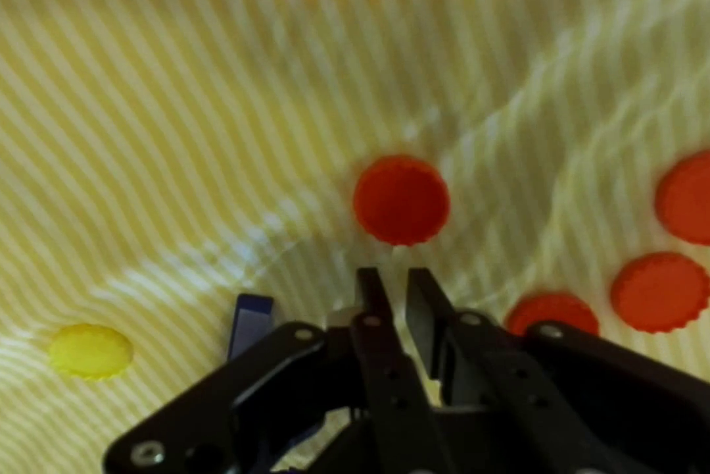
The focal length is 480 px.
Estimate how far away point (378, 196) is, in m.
0.161
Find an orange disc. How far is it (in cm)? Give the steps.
Position in the image: (402, 200)
Endpoints: (353, 200), (449, 200)
Apparent size = 449 - 353 = 96 px
True size ≈ 3.2 cm
Depth = focal length · true size / apparent size = 480 · 3.2 / 96 = 16.0 cm
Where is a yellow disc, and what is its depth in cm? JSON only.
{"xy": [91, 350], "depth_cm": 20.1}
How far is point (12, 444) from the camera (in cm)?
23.2
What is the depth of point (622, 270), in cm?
17.9
